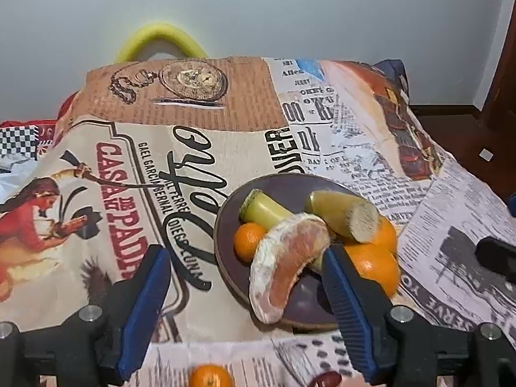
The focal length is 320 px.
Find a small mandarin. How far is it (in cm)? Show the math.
Pixel: (250, 241)
Endpoints: (238, 258), (255, 223)
Apparent span = √((255 − 238)² + (258 − 223)²) = 39 px
Real span ≈ 3.6 cm
Depth = focal length × real span ÷ apparent span = 320 × 3.6 ÷ 39 = 29.5 cm
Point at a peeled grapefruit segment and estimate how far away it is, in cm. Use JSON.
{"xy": [289, 261], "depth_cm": 26.3}
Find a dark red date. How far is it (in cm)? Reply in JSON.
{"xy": [324, 384], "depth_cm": 20.4}
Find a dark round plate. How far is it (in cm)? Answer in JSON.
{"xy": [229, 208], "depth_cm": 33.4}
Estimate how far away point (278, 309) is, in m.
0.242
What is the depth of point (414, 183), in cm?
41.3
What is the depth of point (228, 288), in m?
0.282
